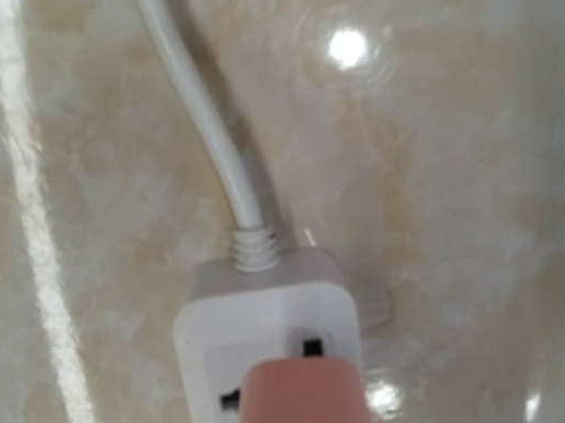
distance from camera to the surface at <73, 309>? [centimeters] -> Depth: 16.7 centimeters.
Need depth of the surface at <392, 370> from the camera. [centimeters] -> 17.9 centimeters, roughly.
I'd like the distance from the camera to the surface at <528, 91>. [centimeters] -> About 16.3 centimeters.
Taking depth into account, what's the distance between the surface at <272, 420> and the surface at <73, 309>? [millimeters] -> approx 94 millimeters
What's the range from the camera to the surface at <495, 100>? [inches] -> I'd estimate 6.4 inches.
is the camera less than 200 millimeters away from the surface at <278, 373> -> yes
